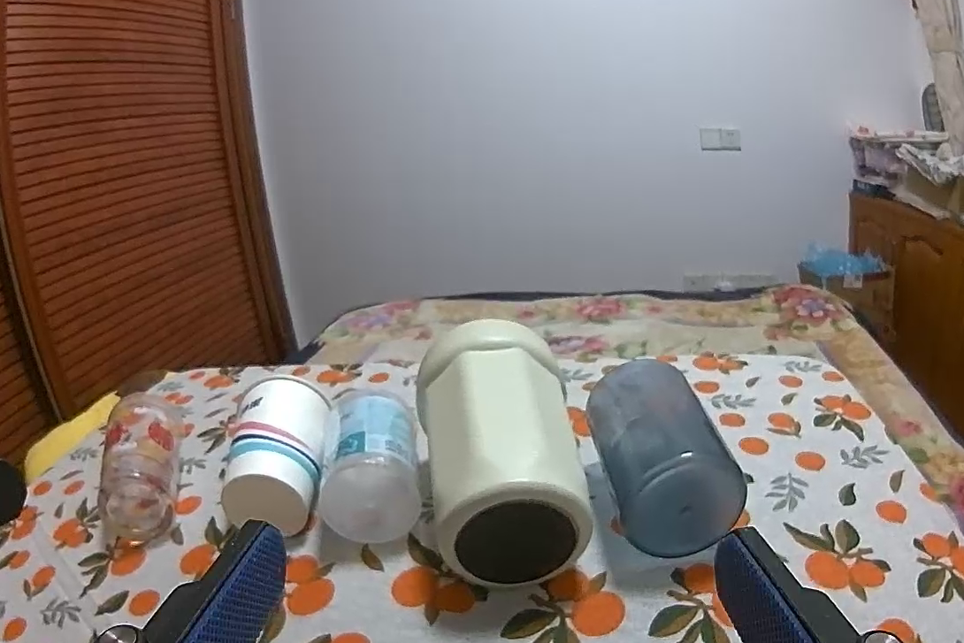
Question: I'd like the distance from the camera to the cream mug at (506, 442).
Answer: About 233 millimetres

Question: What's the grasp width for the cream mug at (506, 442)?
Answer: About 69 millimetres

